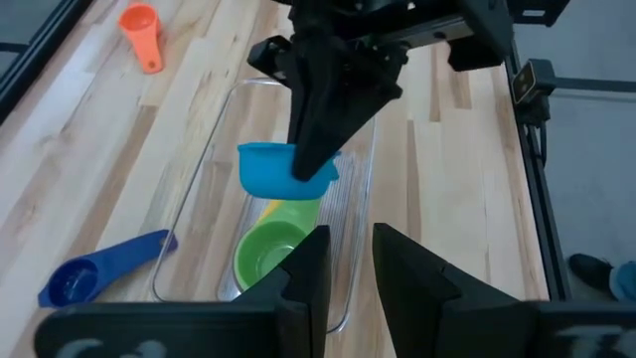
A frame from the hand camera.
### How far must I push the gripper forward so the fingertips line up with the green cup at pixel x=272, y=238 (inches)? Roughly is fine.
8

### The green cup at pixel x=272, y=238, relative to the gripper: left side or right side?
left

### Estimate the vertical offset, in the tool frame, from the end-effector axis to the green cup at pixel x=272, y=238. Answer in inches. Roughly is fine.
4 down

